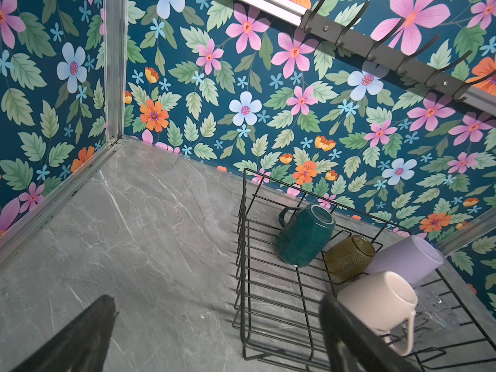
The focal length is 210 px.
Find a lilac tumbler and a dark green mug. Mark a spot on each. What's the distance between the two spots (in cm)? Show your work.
Lilac tumbler: at (410, 257), depth ≈ 39.9 cm
Dark green mug: at (305, 235), depth ≈ 39.9 cm
Difference in the image plane ≈ 20.8 cm
Depth difference = 39.9 − 39.9 = 0.0 cm
Total distance = √(difference in the image plane² + depth difference²) = √(20.8² + 0.0²) = 20.8 cm
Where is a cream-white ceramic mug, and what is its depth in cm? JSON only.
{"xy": [379, 297], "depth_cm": 33.8}
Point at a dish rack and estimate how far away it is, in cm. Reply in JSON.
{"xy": [280, 291], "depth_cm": 41.3}
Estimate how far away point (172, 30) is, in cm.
49.3
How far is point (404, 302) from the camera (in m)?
0.32
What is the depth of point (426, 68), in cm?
44.5
